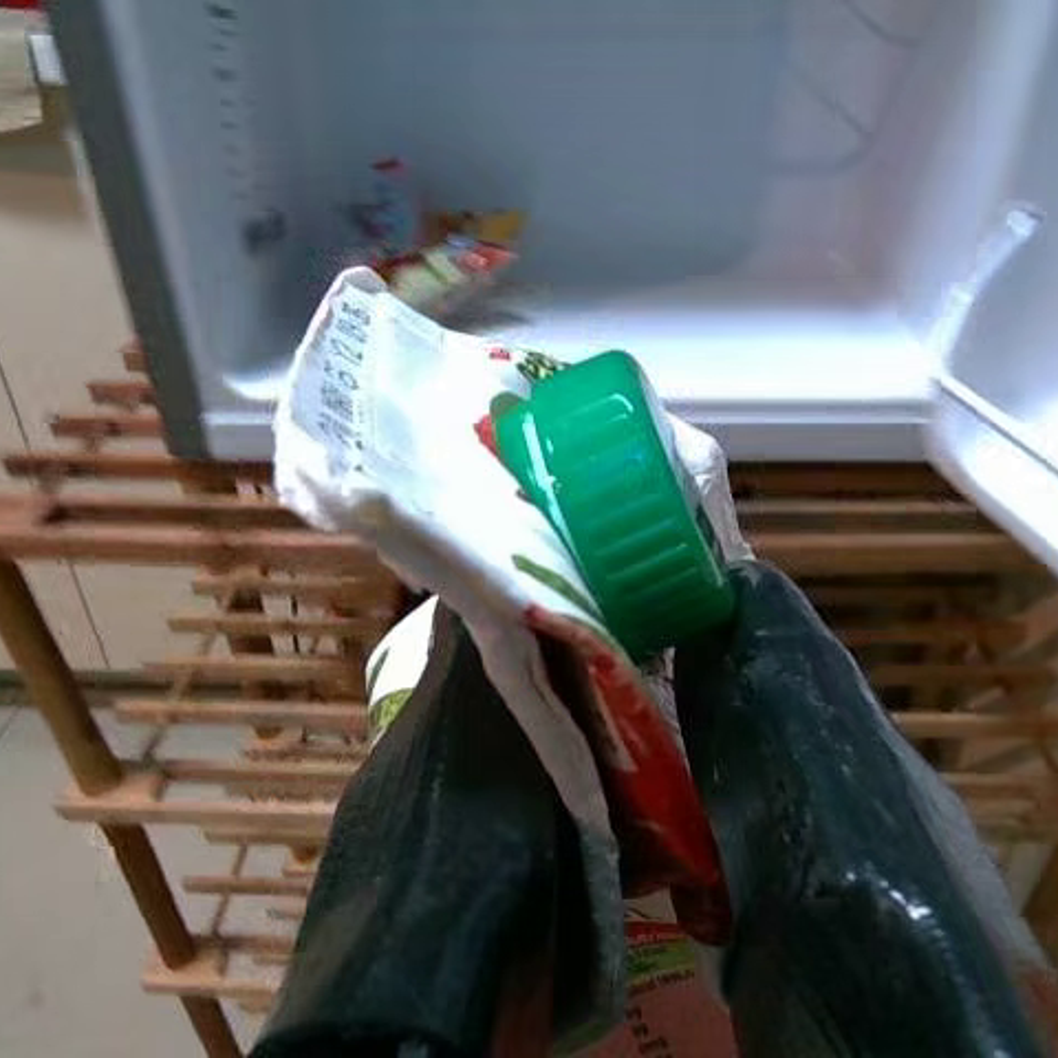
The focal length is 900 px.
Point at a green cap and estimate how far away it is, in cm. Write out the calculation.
Position in the image: (589, 452)
Edges: (563, 535), (686, 474)
Apparent span = sqrt((686 - 563)^2 + (535 - 474)^2) = 137 px
Actual span: about 1.2 cm
Depth = focal length * actual span / apparent span = 900 * 1.2 / 137 = 7.9 cm
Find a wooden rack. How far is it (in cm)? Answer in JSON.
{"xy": [869, 523], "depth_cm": 40.3}
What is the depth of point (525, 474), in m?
0.075
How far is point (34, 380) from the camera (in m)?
0.912
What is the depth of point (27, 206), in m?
0.821
